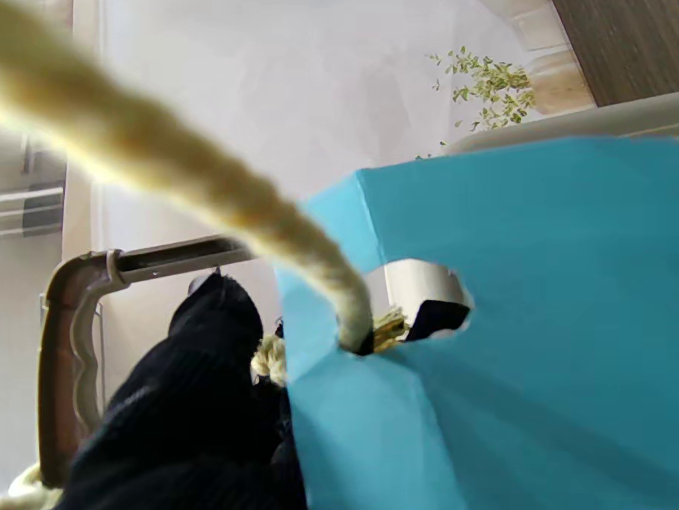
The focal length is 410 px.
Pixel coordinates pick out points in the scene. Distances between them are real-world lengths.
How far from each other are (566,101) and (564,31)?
3.01 inches

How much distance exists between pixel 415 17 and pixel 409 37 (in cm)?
2.6

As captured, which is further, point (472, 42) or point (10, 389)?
point (472, 42)

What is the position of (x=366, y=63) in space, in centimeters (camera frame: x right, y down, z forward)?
(2.8, -20.8, 46.3)

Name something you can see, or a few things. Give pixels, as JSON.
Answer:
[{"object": "handle", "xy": [71, 365]}, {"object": "tag", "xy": [562, 349]}]

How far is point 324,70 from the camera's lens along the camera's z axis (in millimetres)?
459

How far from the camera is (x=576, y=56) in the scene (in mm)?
450

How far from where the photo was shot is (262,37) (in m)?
0.464

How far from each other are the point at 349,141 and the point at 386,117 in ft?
0.162

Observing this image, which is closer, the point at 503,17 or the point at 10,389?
the point at 10,389

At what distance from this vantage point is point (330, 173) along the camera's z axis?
0.427 meters

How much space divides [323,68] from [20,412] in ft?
1.510

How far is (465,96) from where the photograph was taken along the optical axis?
1.506 feet

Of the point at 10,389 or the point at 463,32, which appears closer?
the point at 10,389

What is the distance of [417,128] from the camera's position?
44.8 cm

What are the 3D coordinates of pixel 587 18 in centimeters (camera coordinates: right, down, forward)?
(24.2, -23.1, 42.5)

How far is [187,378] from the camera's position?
6.1 centimetres

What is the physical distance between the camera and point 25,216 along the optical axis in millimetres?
400
